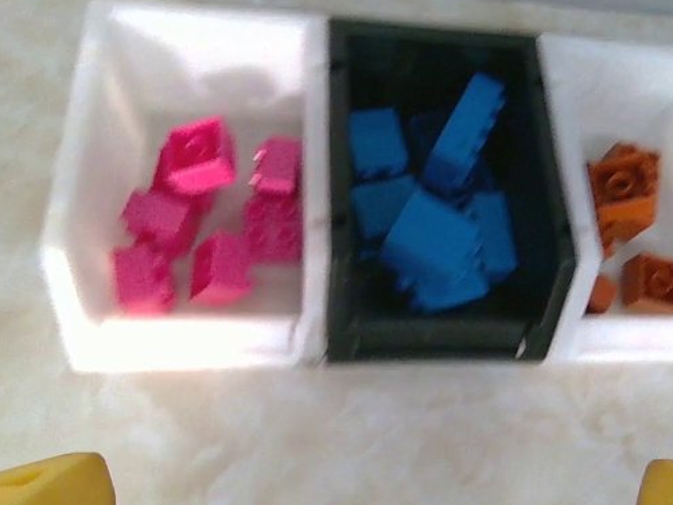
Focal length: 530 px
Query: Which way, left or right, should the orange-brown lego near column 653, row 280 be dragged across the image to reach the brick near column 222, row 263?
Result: left
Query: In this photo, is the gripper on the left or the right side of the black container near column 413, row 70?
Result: left
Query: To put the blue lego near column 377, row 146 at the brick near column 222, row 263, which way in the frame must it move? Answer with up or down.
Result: down
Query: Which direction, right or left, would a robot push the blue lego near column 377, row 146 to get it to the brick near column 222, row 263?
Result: left
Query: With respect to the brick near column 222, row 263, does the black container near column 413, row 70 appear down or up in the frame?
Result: up
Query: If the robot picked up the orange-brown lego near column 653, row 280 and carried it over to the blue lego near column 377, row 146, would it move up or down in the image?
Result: up
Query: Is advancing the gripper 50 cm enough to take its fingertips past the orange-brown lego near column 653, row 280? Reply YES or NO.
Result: YES
